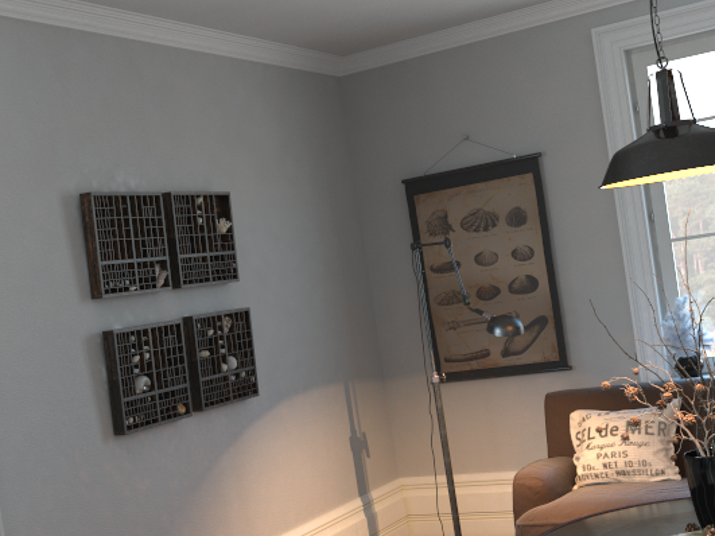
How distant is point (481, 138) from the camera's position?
6470mm

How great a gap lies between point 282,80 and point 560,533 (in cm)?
296

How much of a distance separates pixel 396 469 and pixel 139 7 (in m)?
3.09

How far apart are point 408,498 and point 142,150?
274 cm

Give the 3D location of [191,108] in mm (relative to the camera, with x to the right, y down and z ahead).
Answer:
(-754, -724, 5440)

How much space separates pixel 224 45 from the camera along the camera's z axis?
18.7 feet

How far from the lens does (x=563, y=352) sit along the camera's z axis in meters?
6.29

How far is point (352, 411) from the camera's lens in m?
6.40

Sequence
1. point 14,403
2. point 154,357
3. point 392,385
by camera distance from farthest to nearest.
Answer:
point 392,385, point 154,357, point 14,403

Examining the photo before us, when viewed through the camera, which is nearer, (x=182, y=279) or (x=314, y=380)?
(x=182, y=279)

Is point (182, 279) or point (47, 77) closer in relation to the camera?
point (47, 77)

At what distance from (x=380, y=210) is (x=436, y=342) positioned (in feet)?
2.65

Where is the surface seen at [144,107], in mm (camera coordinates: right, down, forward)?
(-913, -689, 5116)

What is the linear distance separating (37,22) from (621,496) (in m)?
3.03

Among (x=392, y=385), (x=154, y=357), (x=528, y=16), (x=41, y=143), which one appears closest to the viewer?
(x=41, y=143)

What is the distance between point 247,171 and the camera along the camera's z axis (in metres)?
5.79

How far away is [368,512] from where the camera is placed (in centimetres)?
634

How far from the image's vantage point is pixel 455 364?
21.6 ft

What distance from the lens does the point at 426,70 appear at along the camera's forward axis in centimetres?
659

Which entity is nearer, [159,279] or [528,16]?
[159,279]

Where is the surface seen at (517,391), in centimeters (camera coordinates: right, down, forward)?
(85, 66, 645)

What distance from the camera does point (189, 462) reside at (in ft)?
16.5

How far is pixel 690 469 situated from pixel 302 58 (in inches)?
130
